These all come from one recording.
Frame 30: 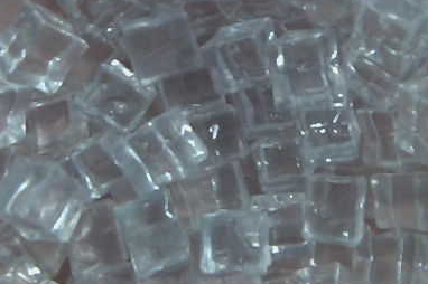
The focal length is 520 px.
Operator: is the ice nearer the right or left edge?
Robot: Left.
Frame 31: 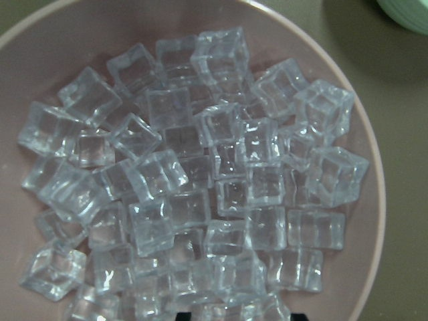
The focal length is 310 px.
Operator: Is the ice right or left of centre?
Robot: Right.
